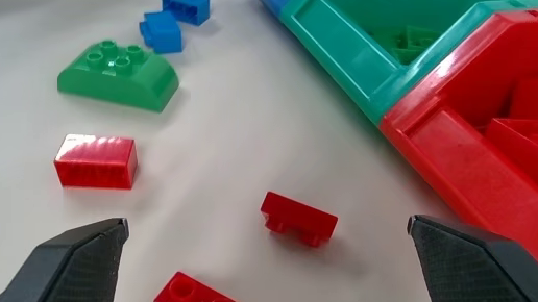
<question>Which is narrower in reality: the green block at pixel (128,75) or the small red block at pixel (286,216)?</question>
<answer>The small red block</answer>
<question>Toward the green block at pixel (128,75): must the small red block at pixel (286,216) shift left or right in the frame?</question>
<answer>Left</answer>
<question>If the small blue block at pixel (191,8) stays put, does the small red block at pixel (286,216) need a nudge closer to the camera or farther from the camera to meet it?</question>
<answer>Farther</answer>
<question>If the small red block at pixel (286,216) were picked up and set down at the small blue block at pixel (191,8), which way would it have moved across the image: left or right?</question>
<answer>Left</answer>
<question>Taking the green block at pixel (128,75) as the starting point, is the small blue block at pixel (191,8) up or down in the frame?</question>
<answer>Up</answer>
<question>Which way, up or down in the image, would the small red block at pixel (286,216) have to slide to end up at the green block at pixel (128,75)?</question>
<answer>Up</answer>
